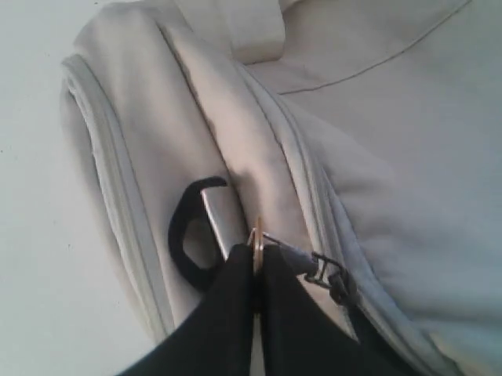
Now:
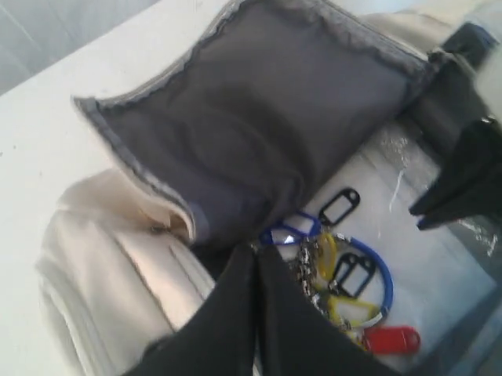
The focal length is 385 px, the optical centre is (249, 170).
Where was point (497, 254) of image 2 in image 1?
out of view
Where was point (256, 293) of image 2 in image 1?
on the gripper
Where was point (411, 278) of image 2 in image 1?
out of view
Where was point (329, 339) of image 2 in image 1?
on the gripper
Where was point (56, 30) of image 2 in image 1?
out of view
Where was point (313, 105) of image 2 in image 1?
out of view
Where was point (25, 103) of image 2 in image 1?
out of view
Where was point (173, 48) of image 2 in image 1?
out of view
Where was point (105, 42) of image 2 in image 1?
out of view
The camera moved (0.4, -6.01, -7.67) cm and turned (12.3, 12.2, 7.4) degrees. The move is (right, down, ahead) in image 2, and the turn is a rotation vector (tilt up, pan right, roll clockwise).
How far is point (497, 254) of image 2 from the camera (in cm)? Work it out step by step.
Same point in image 1: out of view, so can't triangulate
Depth by eye ≈ 34.4 cm
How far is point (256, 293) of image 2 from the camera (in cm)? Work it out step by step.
Same point in image 1: it moves with the camera, so can't triangulate
Depth by eye ≈ 9.3 cm
